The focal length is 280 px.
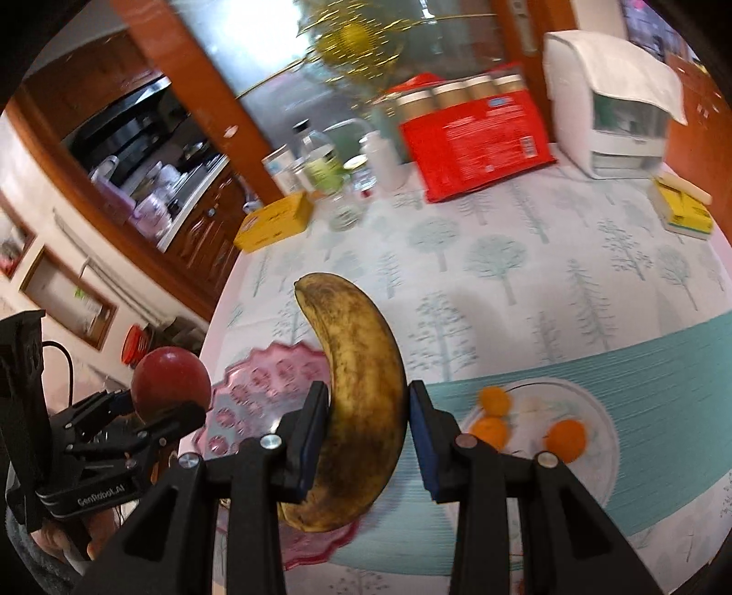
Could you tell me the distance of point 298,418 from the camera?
8.8 centimetres

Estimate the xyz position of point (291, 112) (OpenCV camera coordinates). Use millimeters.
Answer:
(-177, -476, 514)

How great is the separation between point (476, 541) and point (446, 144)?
488 millimetres

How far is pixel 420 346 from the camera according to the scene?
0.345 m

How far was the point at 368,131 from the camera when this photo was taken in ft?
1.477

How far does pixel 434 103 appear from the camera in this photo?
1.161 ft

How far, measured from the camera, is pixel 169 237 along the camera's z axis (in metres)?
1.081

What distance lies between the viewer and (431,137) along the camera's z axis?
0.381 metres

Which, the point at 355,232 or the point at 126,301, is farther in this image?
the point at 126,301

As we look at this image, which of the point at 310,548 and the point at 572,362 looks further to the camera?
the point at 572,362

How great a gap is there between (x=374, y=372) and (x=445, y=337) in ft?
0.816

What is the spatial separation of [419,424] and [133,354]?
1.404m

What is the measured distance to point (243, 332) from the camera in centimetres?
48.5

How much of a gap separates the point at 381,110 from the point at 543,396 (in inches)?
24.53

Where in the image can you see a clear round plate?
(600, 425)

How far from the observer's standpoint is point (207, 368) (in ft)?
1.570

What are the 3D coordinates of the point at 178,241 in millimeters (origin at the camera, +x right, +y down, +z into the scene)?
(-954, -370, 1149)
